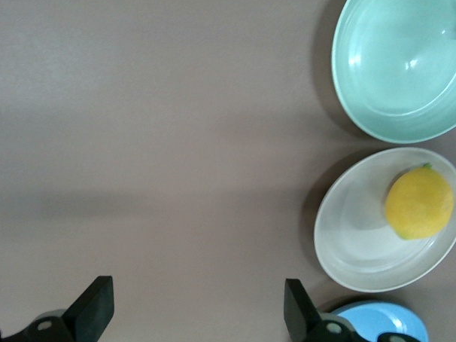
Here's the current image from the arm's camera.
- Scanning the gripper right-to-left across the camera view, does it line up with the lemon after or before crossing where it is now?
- Before
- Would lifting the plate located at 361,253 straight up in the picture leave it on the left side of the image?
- No
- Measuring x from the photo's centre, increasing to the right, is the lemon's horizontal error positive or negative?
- Positive
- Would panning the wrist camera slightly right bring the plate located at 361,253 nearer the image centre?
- Yes
